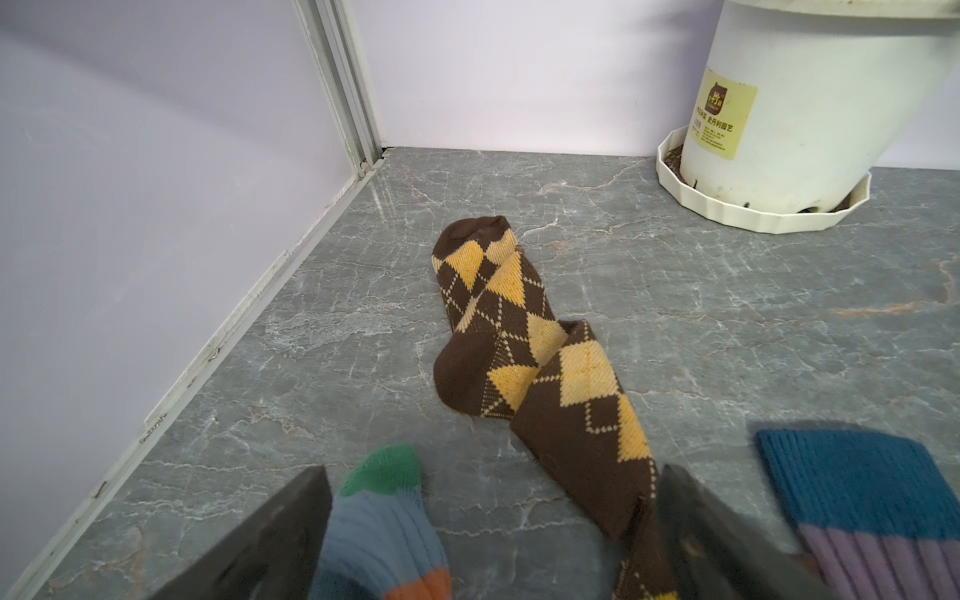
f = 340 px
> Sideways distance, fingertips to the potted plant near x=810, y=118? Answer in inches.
8.6 to the right
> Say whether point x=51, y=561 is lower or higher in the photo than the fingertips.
lower
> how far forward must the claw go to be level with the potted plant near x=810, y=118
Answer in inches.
7.5
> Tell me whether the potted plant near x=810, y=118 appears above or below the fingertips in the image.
above
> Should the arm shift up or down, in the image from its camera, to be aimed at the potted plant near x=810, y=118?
up
